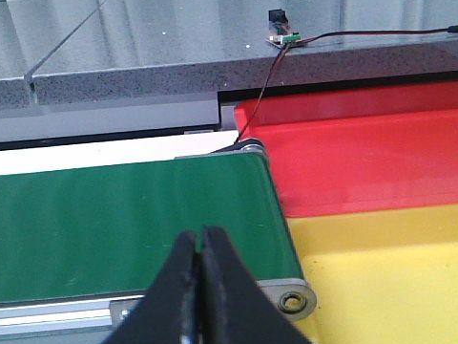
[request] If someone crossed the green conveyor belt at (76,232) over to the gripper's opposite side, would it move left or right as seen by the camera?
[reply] right
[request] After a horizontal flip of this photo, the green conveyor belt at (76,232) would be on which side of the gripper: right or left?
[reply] right
